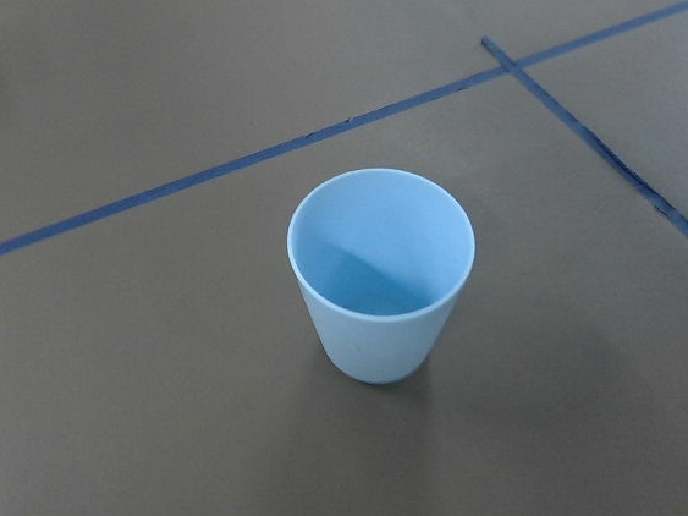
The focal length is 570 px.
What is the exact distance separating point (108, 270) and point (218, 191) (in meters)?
0.086

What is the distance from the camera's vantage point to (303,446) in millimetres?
277

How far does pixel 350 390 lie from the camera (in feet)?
0.963

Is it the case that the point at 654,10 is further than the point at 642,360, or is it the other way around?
the point at 654,10

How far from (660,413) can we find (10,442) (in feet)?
1.070

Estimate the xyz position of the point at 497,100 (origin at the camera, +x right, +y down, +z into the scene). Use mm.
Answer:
(113, -115, 421)

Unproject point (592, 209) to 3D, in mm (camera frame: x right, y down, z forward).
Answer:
(155, -30, 358)

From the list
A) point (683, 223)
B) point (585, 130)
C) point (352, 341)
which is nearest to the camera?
point (352, 341)

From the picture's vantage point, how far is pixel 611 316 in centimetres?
31.5

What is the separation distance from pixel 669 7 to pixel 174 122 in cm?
41.6

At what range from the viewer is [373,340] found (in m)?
0.244

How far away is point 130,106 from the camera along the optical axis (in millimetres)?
428

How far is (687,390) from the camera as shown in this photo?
289 millimetres

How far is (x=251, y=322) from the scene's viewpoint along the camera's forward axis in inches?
12.53

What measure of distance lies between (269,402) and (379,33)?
1.061 feet

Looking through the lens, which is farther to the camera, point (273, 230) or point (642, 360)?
point (273, 230)

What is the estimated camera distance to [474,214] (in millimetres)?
359

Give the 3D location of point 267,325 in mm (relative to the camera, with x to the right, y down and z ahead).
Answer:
(-43, 38, 317)

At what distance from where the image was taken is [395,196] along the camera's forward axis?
272 millimetres

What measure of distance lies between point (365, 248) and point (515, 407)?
110 mm

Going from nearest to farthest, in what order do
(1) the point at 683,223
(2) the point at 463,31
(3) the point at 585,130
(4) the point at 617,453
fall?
(4) the point at 617,453
(1) the point at 683,223
(3) the point at 585,130
(2) the point at 463,31

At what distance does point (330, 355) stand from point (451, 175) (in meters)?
0.157

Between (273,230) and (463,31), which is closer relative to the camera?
(273,230)
